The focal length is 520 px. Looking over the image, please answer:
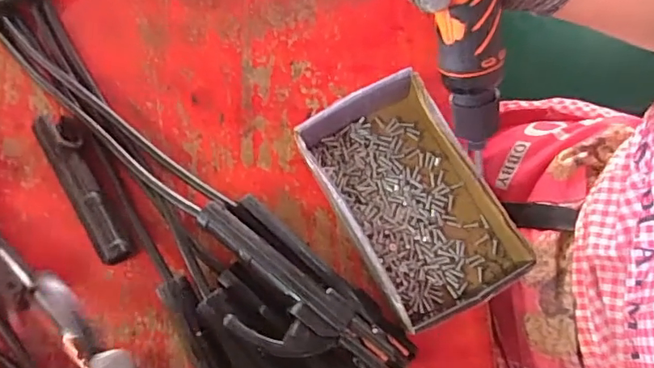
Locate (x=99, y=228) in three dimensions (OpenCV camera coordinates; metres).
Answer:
(-0.202, 0.039, 0.462)

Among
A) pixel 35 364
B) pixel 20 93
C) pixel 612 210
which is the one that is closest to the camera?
pixel 612 210

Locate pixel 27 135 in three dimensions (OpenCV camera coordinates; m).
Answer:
(-0.293, -0.047, 0.511)

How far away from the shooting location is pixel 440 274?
46.4cm

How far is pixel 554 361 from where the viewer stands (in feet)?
1.462

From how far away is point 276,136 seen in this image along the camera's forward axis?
1.664 feet

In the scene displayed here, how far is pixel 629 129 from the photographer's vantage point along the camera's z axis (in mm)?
500

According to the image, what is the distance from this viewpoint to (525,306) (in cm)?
47.2

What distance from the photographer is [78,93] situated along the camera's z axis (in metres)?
0.505

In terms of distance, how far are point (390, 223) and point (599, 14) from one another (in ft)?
0.744

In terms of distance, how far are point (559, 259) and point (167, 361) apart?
1.162ft

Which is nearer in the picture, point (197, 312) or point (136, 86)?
point (197, 312)

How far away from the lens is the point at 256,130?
51.0 centimetres

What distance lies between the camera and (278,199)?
0.494 meters

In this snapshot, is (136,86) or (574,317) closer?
(574,317)

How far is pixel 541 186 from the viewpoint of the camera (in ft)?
1.642

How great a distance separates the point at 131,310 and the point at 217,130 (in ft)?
0.606

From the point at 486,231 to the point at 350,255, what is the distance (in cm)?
12.5

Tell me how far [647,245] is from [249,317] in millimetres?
298

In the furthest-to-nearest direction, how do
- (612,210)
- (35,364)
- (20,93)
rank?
(20,93)
(35,364)
(612,210)

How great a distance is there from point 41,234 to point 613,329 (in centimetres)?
49.3

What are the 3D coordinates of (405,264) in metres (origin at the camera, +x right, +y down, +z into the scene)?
(0.069, 0.071, 0.463)

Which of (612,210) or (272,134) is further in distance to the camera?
(272,134)
